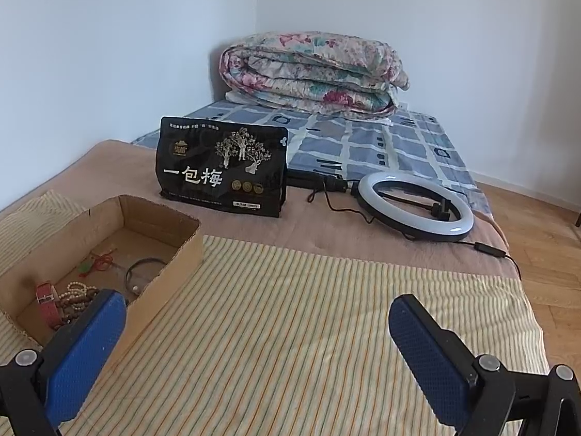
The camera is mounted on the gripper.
Do you know how wide the black snack bag is? Measure in metres. No need to be exact.
=> ~0.15 m
What is the Euclidean distance between the cardboard box @ 129,228 and the black snack bag @ 207,163? Measure in metres. No need to be exact.
=> ~0.17 m
